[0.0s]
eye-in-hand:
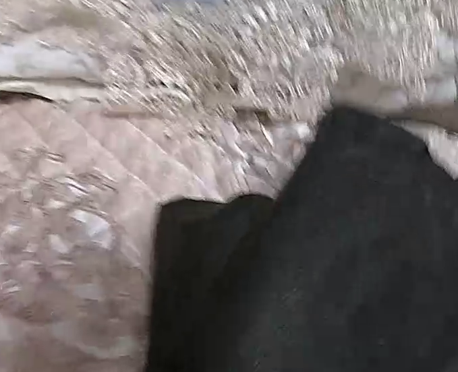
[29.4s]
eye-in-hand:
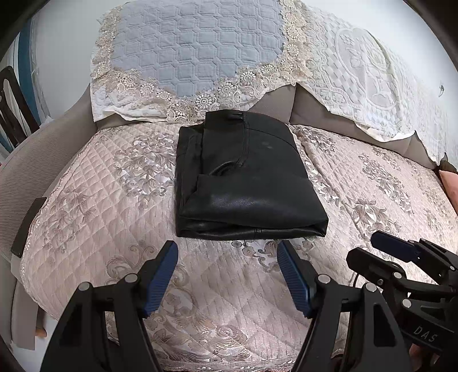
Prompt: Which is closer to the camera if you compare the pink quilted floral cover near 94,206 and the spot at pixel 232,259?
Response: The spot at pixel 232,259

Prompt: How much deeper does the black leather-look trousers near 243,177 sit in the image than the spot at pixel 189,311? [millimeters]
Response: Roughly 52 mm

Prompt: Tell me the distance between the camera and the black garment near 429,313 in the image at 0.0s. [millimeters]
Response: Roughly 127 mm

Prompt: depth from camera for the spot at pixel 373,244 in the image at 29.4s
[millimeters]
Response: Roughly 127 mm

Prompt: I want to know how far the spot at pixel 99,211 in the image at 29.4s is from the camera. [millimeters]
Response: Roughly 237 mm

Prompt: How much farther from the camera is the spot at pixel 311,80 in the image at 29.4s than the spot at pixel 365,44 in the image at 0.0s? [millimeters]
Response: 176 mm

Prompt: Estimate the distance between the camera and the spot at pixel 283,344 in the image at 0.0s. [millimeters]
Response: Roughly 115 mm

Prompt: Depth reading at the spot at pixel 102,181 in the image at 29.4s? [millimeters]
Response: Roughly 287 mm

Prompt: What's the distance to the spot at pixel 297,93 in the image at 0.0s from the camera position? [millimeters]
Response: Roughly 280 mm

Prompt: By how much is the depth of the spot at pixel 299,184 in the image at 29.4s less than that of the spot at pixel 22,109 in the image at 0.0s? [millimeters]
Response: 55 mm

